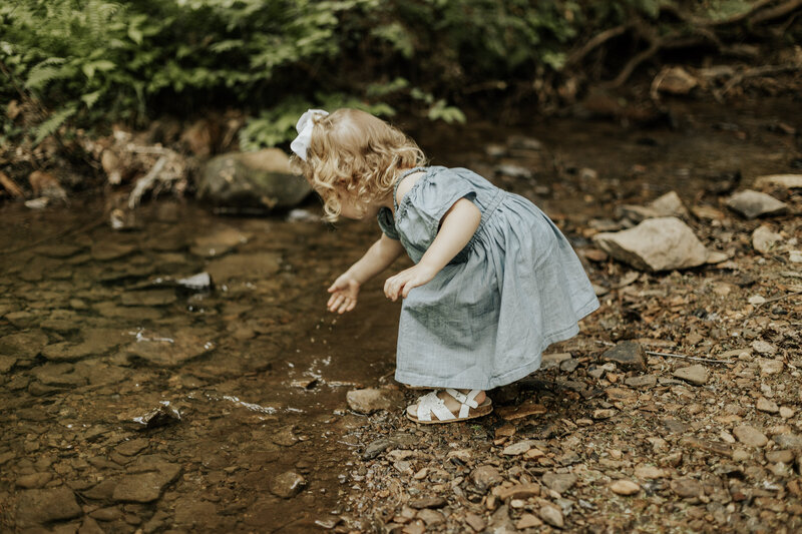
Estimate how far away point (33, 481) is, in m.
2.279
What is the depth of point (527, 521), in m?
2.014
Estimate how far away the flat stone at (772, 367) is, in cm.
258.3
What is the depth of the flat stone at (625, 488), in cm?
208.0
